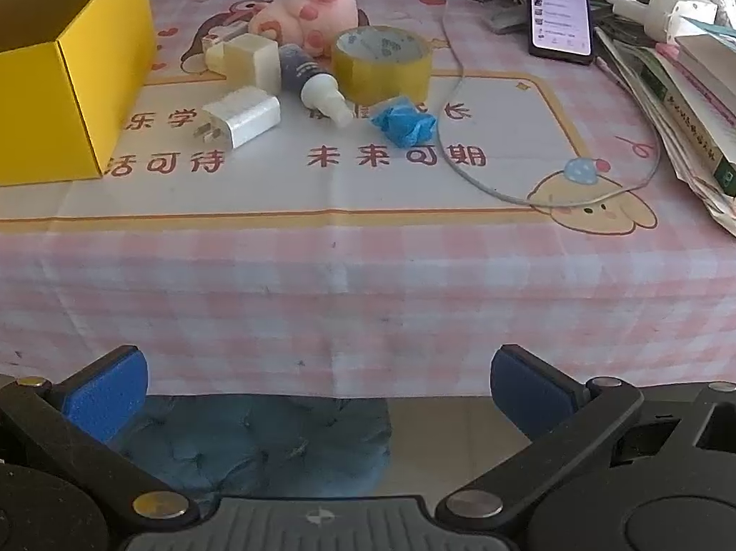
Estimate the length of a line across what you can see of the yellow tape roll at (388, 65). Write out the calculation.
Real span ≈ 8.4 cm
Edges: (332, 68), (432, 61)
Apparent span = √((432 − 332)² + (68 − 61)²) = 100 px
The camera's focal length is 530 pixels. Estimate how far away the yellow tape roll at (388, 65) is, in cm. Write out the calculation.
Distance = focal length × real span / apparent span = 530 × 8.4 / 100 = 44.5 cm
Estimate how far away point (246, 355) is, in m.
0.392
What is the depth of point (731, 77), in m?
0.345
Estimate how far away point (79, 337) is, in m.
0.393
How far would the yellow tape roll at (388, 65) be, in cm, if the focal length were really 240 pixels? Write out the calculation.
Distance = focal length × real span / apparent span = 240 × 8.4 / 100 = 20.2 cm
